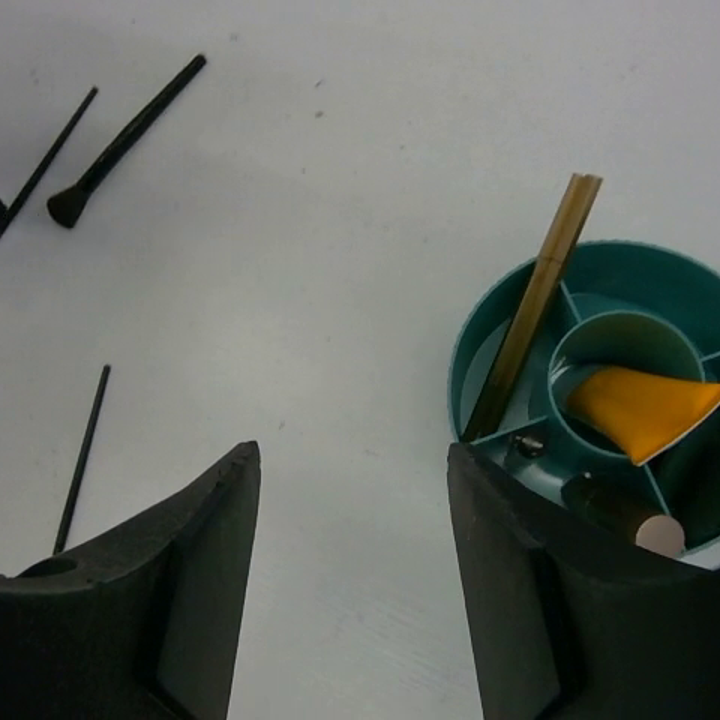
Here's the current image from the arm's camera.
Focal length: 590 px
sideways alignment to the teal container @ 623,288: 148 millimetres right
the wooden stick @ 572,213 from gripper fingertips: 176 millimetres
the teal container @ 623,288 forward separation from the fingertips along the gripper's axis: 162 millimetres
